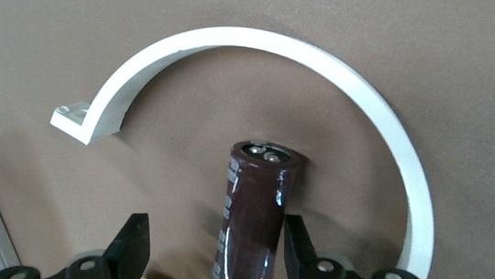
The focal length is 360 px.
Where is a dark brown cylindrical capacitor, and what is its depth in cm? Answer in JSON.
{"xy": [262, 168], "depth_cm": 13.8}
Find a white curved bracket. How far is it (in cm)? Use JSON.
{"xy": [86, 122], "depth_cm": 16.8}
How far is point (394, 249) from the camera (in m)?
0.154
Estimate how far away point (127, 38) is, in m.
0.181
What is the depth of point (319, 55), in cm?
13.0
